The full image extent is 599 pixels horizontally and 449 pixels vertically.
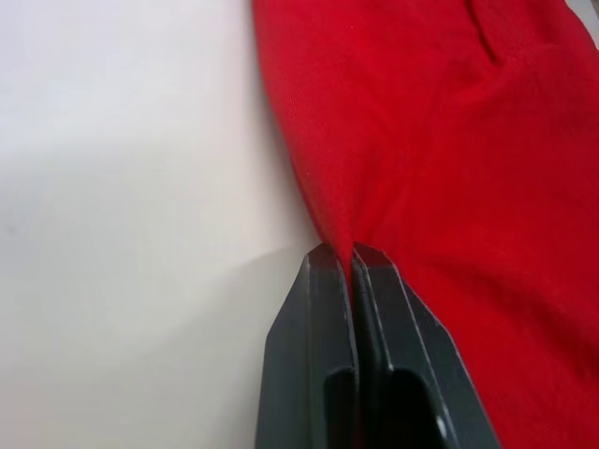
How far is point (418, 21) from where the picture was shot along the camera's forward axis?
15.8cm

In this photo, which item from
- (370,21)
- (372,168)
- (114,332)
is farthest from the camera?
(370,21)

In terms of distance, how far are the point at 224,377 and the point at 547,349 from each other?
84mm

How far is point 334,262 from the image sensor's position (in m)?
0.077

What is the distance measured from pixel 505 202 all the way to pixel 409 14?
92mm

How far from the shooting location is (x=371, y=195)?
105 mm

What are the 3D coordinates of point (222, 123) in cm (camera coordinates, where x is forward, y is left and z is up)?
(11.6, 2.4, 3.2)

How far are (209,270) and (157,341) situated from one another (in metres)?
0.020

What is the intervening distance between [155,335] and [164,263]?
0.059 ft

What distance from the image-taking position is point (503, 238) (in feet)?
0.370

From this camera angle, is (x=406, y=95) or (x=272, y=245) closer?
(x=272, y=245)

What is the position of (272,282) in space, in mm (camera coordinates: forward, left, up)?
(94, 6, -15)

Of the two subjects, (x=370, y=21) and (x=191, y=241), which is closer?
(x=191, y=241)

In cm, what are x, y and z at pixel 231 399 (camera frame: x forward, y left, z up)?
(8.0, 1.5, -3.8)

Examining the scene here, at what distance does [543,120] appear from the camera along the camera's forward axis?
0.496ft

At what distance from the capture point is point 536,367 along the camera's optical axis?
0.304ft

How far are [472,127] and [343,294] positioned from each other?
0.342ft

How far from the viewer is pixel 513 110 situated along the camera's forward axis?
149 millimetres

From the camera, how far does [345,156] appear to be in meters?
0.106

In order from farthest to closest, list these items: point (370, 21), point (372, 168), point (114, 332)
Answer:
point (370, 21) → point (372, 168) → point (114, 332)

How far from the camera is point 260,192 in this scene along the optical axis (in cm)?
10.5

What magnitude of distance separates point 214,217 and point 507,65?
0.475ft
